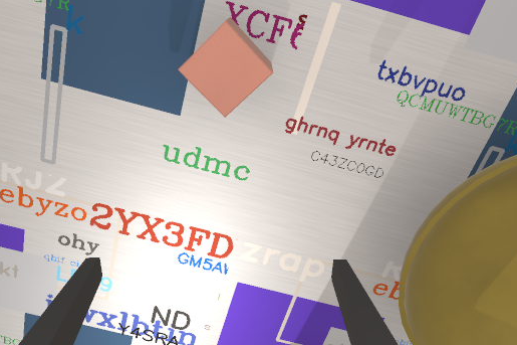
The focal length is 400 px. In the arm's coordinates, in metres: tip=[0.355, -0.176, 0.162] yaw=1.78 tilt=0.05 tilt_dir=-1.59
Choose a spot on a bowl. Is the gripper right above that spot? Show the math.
Bowl: pixel (488, 259)
Where the gripper would land: (230, 180)
Offset right in the picture: about 0.159 m
Offset up in the picture: about -0.046 m
Picture right, in the arm's axes = (cos(yaw), sin(yaw)) = (cos(1.78), sin(1.78)) = (-0.208, 0.978)
Picture up, in the arm's axes = (-sin(yaw), cos(yaw)) = (-0.978, -0.208)
Move = offset right * picture right + offset up * picture up = 0.159 * (-0.208, 0.978) + (-0.046) * (-0.978, -0.208) = (0.012, 0.165) m
New position = tip + move = (0.355, -0.176) + (0.012, 0.165) = (0.367, -0.011) m
Distance to move = sqrt(0.012^2 + 0.165^2) = 0.165 m
Lined up (within 0.02 m)? 0.165 >= 0.02, so no
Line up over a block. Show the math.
Block: pixel (227, 67)
Where the gripper would land: (230, 180)
Offset right in the picture: about 0.000 m
Offset up in the picture: about 0.071 m
Picture right, in the arm's axes = (cos(yaw), sin(yaw)) = (cos(1.78), sin(1.78)) = (-0.208, 0.978)
Picture up, in the arm's axes = (-sin(yaw), cos(yaw)) = (-0.978, -0.208)
Move = offset right * picture right + offset up * picture up = 0.000 * (-0.208, 0.978) + 0.071 * (-0.978, -0.208) = (-0.069, -0.015) m
New position = tip + move = (0.355, -0.176) + (-0.069, -0.015) = (0.286, -0.191) m
Distance to move = sqrt((-0.069)^2 + (-0.015)^2) = 0.071 m
Lined up before moving (within 0.02 m)? 0.071 >= 0.02, so no
